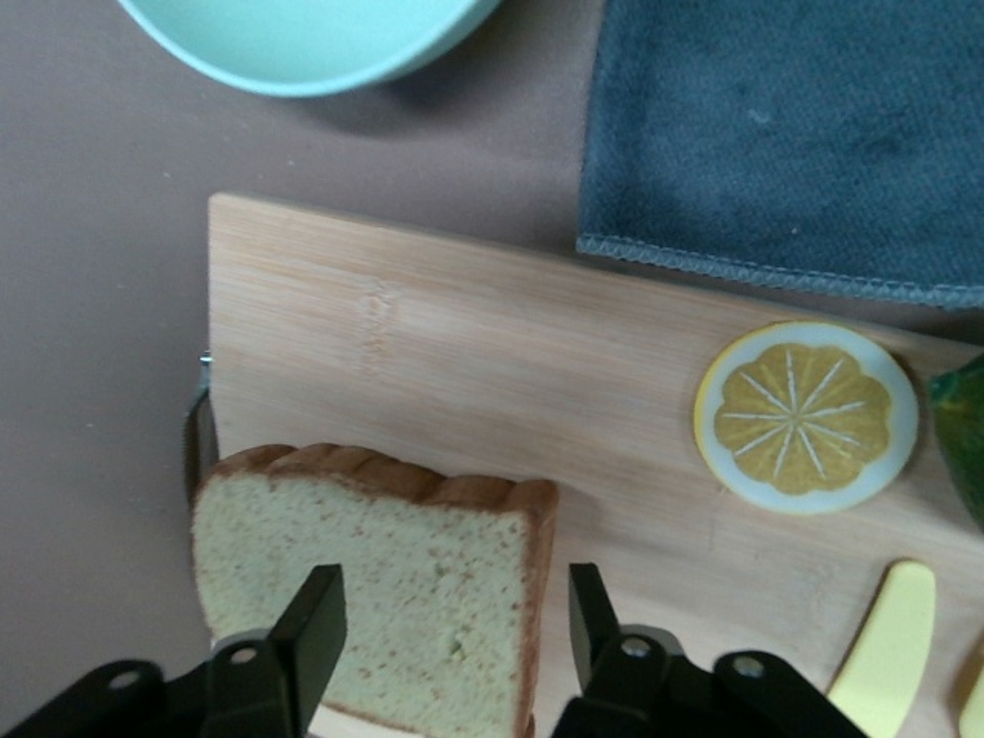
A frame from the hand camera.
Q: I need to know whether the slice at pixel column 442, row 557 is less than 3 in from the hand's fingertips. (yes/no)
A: yes
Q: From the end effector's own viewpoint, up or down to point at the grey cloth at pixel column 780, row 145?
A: The gripper should go up.
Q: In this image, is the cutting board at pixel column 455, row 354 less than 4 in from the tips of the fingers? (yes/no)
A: yes
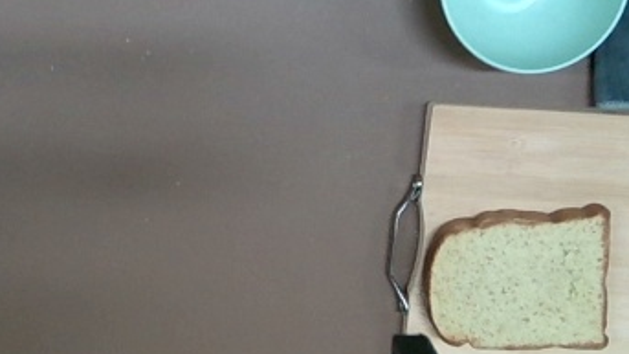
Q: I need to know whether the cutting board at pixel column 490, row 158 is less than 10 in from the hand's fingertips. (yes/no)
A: no
